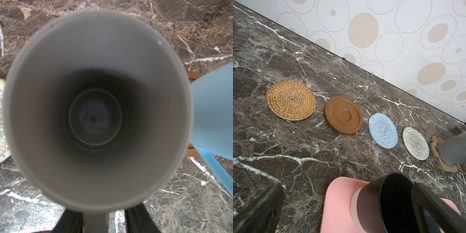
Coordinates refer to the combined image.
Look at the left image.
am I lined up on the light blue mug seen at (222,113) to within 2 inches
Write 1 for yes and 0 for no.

0

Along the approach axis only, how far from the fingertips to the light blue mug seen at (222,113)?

0.8 inches

